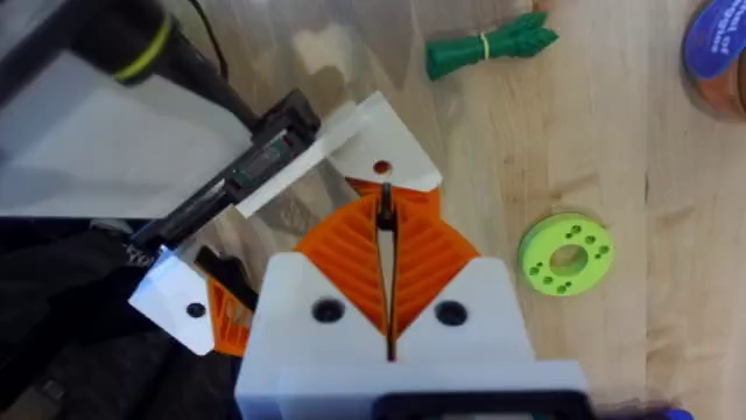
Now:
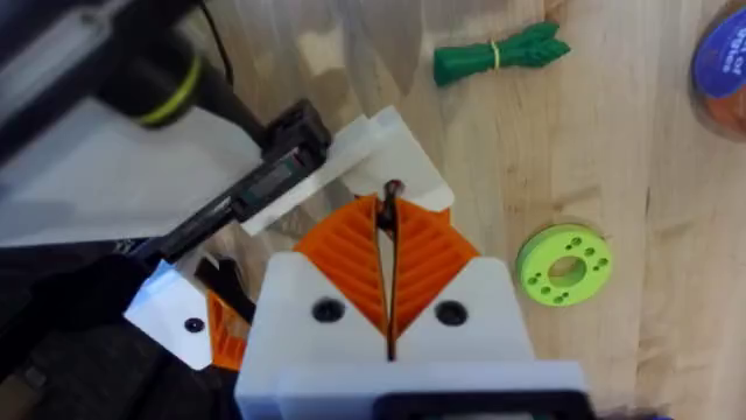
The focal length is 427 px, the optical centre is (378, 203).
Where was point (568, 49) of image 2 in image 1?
[556, 37]
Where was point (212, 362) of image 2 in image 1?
[215, 347]
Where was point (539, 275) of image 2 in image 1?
[540, 265]
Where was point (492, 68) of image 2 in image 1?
[482, 59]
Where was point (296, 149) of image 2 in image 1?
[284, 132]
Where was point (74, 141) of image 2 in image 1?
[66, 110]
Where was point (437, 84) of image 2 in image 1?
[430, 78]
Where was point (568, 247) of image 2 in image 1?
[568, 236]
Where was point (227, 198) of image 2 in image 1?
[222, 181]
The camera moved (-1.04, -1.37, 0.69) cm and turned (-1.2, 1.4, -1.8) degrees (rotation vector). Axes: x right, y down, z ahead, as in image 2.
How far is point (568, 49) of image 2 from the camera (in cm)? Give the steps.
Same point in image 1: (556, 37)
Lens distortion: small
With the camera's turn undone = (556, 37) rotated by (1.2, -1.4, 1.8) degrees = (551, 34)
Parallax in x = 551 - 568 = -17 px
Pixels from centre = 551 - 378 = 173 px
Depth = (focal length * move right - pixels from centre * move ahead) / parallax = (427 * (-1.04) - 173 * 0.69) / (-17) = (-444.08 - 119.37) / (-17) = -563.45 / (-17) = 33.1 cm
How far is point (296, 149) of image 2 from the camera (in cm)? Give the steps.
Same point in image 1: (284, 132)
Lens distortion: small
With the camera's turn undone = (284, 132) rotated by (1.2, -1.4, 1.8) degrees = (275, 119)
Parallax in y = 119 - 149 = -30 px
Pixels from centre = 119 - 203 = -84 px
Depth = (focal length * move down - pixels from centre * move ahead) / parallax = (427 * (-1.37) - (-84) * 0.69) / (-30) = (-584.99 - (-57.96)) / (-30) = -527.03 / (-30) = 17.6 cm
